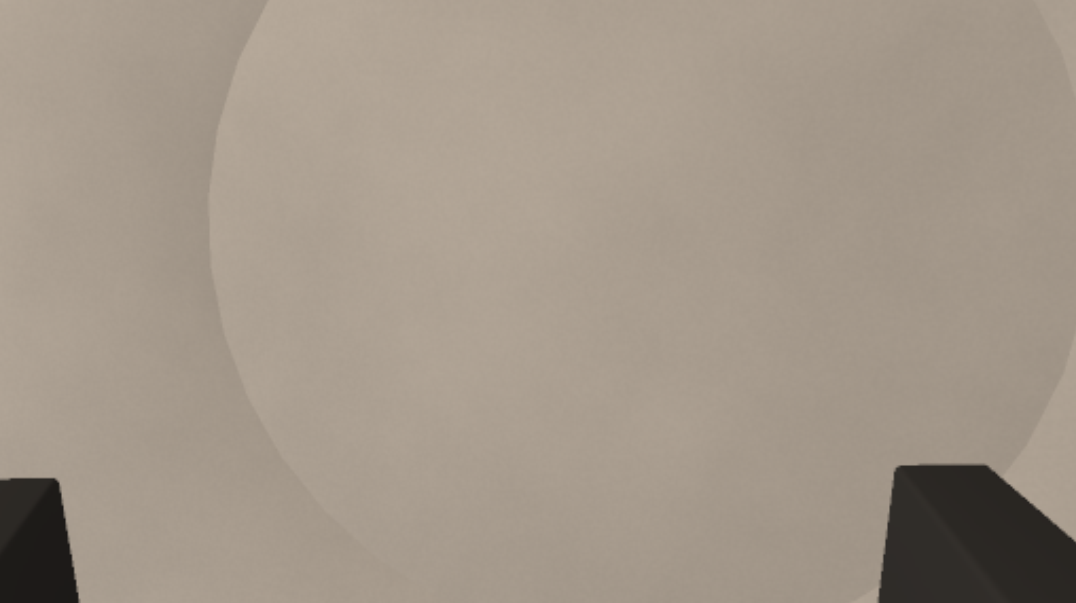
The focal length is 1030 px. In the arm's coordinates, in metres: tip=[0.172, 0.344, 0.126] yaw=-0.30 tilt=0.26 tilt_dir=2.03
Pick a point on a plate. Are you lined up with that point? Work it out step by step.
Plate: pixel (522, 244)
Going straight down, the gripper lands at: (566, 342)
Offset right in the image ≈ -0.008 m
Offset up in the image ≈ 0.017 m
Image right, in the arm's axes = (cos(yaw), sin(yaw)) = (cos(-0.30), sin(-0.30)) = (0.955, -0.296)
Image up, in the arm's axes = (-sin(yaw), cos(yaw)) = (0.296, 0.955)
Move = offset right · image right + offset up · image up = -0.008 · (0.955, -0.296) + 0.017 · (0.296, 0.955) = (-0.003, 0.019) m
Target = tip + move = (0.172, 0.344) + (-0.003, 0.019) = (0.169, 0.363) m
Length of the move = √((-0.003)² + 0.019²) = 0.019 m
Lined up (within 0.02 m)? 0.019 < 0.02, so yes
